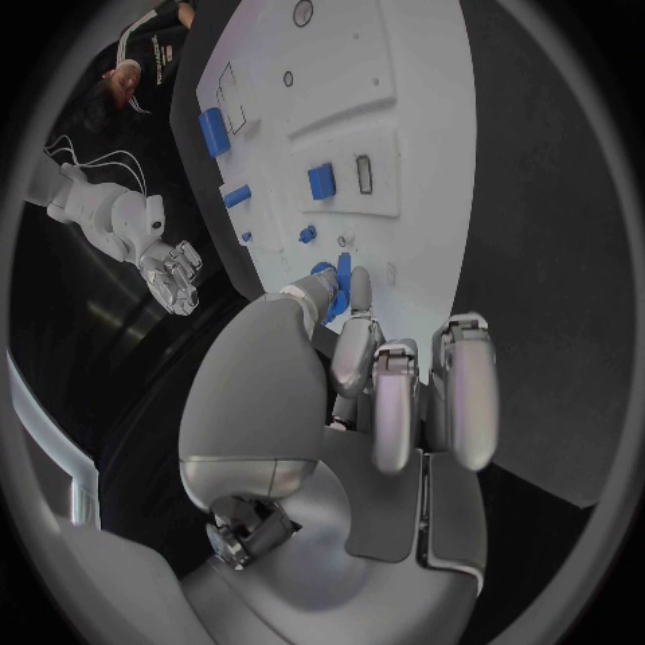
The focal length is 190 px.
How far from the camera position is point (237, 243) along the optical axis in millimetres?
402

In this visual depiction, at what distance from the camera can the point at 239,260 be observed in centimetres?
44.5

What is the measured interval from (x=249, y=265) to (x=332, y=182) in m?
0.337

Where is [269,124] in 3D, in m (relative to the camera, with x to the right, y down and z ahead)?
(-0.061, -0.175, 0.148)

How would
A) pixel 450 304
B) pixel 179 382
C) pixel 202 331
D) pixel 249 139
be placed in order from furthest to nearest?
1. pixel 202 331
2. pixel 179 382
3. pixel 249 139
4. pixel 450 304

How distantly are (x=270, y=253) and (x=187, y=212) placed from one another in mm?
852

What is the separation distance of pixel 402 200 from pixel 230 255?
1.675 feet

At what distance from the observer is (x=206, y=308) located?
111.5 centimetres

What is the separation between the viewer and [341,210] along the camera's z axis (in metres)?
0.150

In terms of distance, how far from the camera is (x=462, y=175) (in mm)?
78

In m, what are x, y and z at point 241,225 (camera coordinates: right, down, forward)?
(-0.152, -0.144, 0.294)

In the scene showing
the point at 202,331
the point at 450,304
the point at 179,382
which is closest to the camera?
the point at 450,304

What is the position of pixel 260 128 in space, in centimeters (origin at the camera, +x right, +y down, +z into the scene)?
(-7.6, -18.4, 15.8)

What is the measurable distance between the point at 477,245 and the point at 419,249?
0.045m

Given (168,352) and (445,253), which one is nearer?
(445,253)

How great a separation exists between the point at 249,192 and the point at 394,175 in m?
0.201

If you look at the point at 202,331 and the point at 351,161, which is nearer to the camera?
the point at 351,161

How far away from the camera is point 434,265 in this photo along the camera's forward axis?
0.125m

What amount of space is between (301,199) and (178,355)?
1205 millimetres

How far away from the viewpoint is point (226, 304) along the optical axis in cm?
114.4

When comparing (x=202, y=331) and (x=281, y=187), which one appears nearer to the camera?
(x=281, y=187)

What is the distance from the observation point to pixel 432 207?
103 millimetres

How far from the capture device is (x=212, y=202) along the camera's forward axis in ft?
1.234
